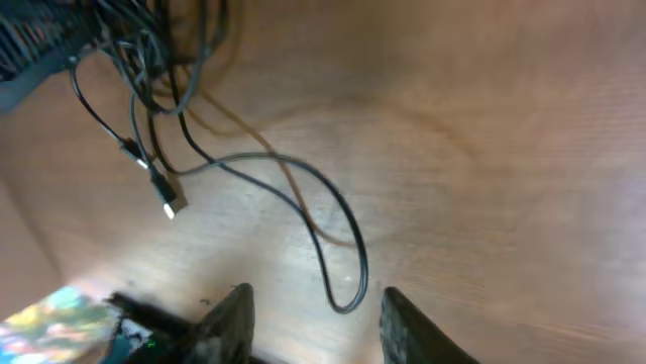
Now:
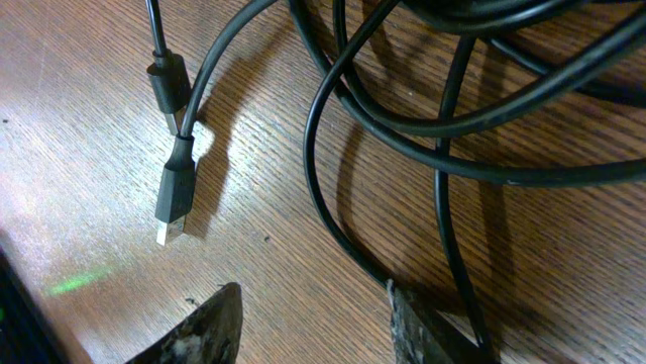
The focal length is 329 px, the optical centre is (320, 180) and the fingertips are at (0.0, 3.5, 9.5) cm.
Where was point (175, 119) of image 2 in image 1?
[142, 162]
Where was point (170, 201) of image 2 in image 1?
[161, 195]
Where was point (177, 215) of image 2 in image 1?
[170, 199]
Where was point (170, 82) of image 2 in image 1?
[129, 148]
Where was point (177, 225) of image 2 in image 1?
[174, 205]
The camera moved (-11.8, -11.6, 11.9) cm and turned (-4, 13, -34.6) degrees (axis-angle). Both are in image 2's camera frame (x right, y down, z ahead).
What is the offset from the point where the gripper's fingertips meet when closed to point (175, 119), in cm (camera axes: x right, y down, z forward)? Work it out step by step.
In image 1: (142, 162)
Lens distortion: small
Corrected for the turn = (142, 162) rotated by (4, -13, 34.6) degrees = (90, -5)
Shift in y = -5 - 119 = -124 px
Pixels from centre = -5 - 180 = -185 px
Depth = (focal length × move down - pixels from centre × move ahead) / shift = (329 × (-11.6) - (-185) × 11.9) / (-124) = (-3816.4 - (-2201.5)) / (-124) = -1614.9 / (-124) = 13.0 cm
Right of the camera = (x - centre x) × depth / focal length = (175 - 320) × 13.0 / 329 = -5.7 cm
Down from the camera = (y - centre y) × depth / focal length = (119 - 180) × 13.0 / 329 = -2.4 cm
From the fingertips = (right, down, depth) - fingertips = (-5.7, -2.4, 13.0) - (0.0, 3.5, 9.5) = (-5.7, -5.9, 3.5) cm
Is that point where the fingertips would close? no
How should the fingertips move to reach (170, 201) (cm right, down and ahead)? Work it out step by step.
In image 1: (161, 195)
Lens distortion: small
Corrected for the turn = (161, 195) rotated by (4, -13, 34.6) degrees = (89, 42)
Shift in y = 42 - 201 = -159 px
Pixels from centre = 42 - 180 = -138 px
Depth = (focal length × move down - pixels from centre × move ahead) / shift = (329 × (-11.6) - (-138) × 11.9) / (-159) = (-3816.4 - (-1642.2)) / (-159) = -2174.2 / (-159) = 13.7 cm
Right of the camera = (x - centre x) × depth / focal length = (170 - 320) × 13.7 / 329 = -6.2 cm
Down from the camera = (y - centre y) × depth / focal length = (201 - 180) × 13.7 / 329 = 0.9 cm
From the fingertips = (right, down, depth) - fingertips = (-6.2, 0.9, 13.7) - (0.0, 3.5, 9.5) = (-6.2, -2.6, 4.2) cm
Is that point where the fingertips would close? no
